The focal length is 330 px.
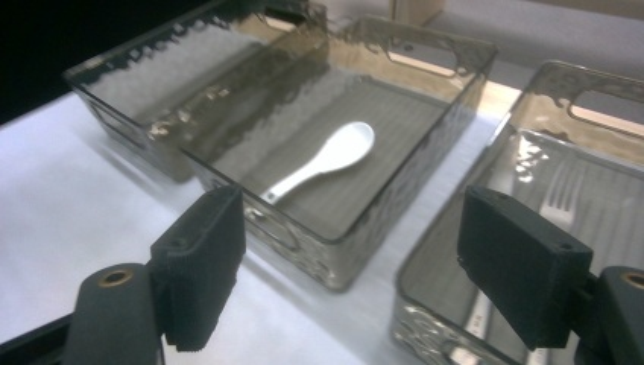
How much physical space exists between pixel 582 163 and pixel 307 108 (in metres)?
0.270

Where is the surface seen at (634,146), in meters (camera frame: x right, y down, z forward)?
(0.273, -0.032, 0.285)

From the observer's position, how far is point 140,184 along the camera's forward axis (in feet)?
1.092

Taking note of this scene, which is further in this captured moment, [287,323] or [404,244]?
[404,244]

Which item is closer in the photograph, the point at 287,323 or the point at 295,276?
the point at 287,323

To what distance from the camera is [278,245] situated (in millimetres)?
250

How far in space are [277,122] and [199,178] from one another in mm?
102

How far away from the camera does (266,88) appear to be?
30.0cm

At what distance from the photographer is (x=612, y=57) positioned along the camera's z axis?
93.4 cm

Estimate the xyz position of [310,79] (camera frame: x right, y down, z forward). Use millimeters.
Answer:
(-11, -109, 347)

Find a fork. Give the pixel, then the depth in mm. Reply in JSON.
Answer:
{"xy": [558, 190], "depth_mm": 285}

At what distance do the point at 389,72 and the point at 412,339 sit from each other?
310mm

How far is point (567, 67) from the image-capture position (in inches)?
10.97

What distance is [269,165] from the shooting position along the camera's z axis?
0.333 meters

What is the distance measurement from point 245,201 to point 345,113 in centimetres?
19.5

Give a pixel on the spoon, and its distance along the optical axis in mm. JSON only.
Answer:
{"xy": [322, 161], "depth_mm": 309}

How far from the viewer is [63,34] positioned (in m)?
0.509

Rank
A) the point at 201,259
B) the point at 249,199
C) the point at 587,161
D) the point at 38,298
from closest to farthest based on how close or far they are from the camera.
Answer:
the point at 201,259 → the point at 249,199 → the point at 38,298 → the point at 587,161

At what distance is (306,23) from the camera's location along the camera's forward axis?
374 millimetres
